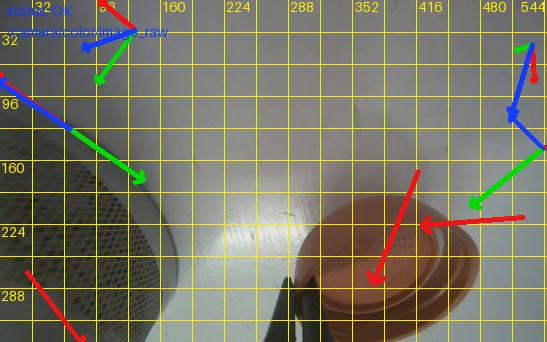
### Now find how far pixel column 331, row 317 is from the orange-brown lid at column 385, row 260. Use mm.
48 mm.

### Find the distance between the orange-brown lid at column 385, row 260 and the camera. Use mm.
114 mm.

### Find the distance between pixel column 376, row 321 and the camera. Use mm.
122 mm.

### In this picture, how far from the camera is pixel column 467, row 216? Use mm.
114 mm.

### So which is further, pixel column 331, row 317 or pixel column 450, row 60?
Pixel column 331, row 317.

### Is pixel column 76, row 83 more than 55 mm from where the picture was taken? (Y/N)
Y.

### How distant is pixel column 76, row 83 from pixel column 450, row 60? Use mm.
194 mm.

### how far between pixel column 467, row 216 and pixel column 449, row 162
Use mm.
36 mm.

